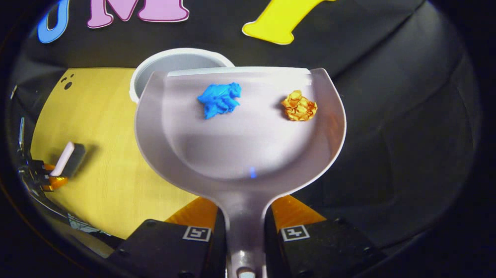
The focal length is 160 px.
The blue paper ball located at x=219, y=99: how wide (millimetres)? 48mm
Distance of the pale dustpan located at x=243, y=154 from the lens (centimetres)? 17cm
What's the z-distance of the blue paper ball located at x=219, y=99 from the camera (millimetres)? 176mm
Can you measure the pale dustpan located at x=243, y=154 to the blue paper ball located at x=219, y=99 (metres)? 0.07m
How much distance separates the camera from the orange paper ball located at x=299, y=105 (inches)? 7in
